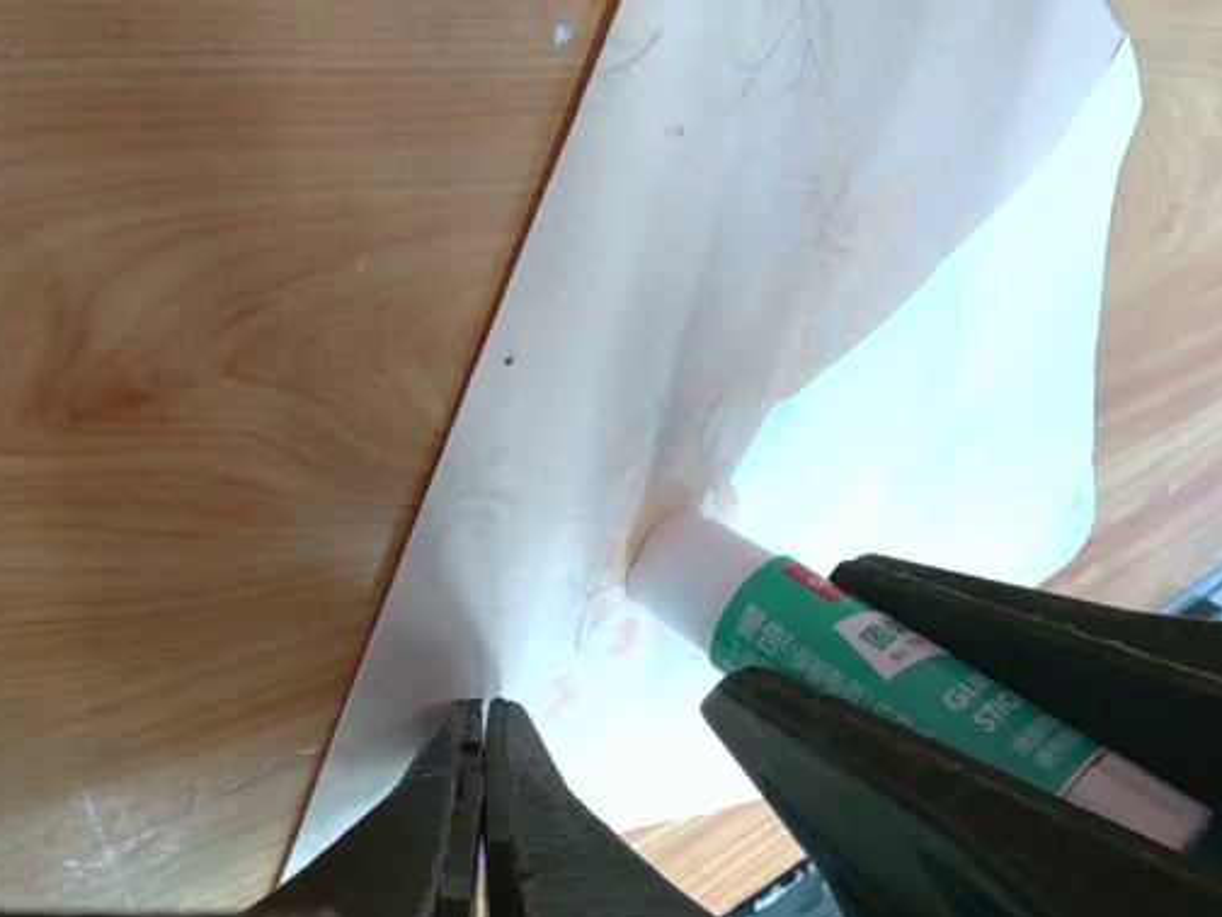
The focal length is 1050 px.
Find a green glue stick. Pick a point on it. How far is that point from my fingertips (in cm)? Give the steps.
Where the fingertips would meet: pixel (479, 715), depth: about 14.9 cm
Green glue stick: pixel (731, 593), depth: about 14.7 cm
Ahead = object depth - fingertip depth = 14.7 - 14.9 = -0.2 cm
Right of the fingertips: about 3.5 cm
Down from the fingertips: about -1.7 cm
Distance = sqrt(ahead^2 + right^2 + down^2) = sqrt((-0.2)^2 + 3.5^2 + (-1.7)^2) = 3.9 cm
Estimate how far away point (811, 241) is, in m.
0.15
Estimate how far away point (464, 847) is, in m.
0.09
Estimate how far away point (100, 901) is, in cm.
12.5
